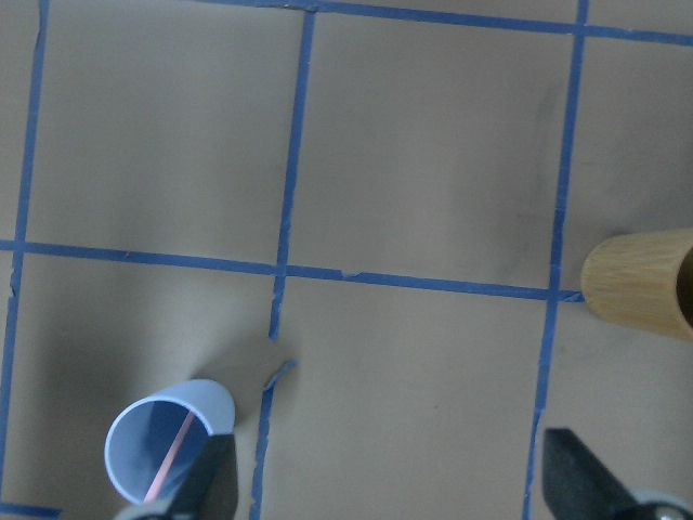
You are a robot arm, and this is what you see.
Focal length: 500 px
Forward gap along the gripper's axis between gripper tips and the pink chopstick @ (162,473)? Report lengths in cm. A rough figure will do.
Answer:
approx. 22 cm
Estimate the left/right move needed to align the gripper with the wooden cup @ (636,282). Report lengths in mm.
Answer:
196 mm to the right
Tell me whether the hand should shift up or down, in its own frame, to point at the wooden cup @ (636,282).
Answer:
up
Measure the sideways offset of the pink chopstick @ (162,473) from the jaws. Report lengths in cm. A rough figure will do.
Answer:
16 cm to the left
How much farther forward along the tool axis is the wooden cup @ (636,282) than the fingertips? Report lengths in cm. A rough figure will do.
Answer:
approx. 20 cm
